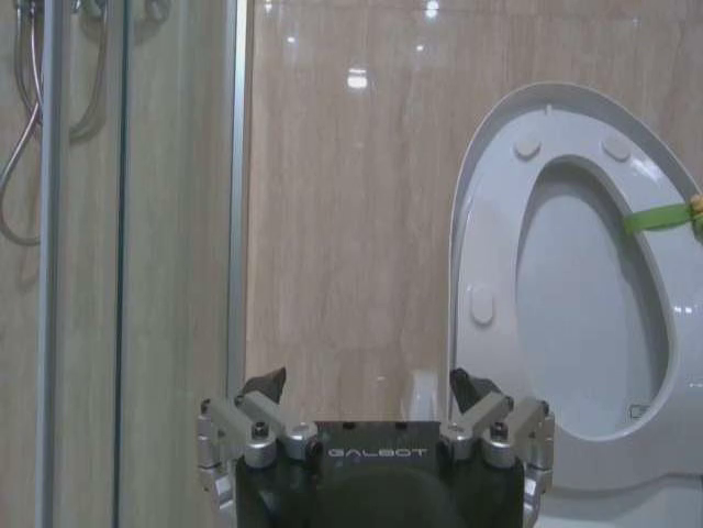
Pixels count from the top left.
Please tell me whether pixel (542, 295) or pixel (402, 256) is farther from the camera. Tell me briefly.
Probably pixel (402, 256).
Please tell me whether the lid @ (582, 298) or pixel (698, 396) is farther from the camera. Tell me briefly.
Probably the lid @ (582, 298).
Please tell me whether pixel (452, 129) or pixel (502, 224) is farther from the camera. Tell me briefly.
Probably pixel (452, 129).
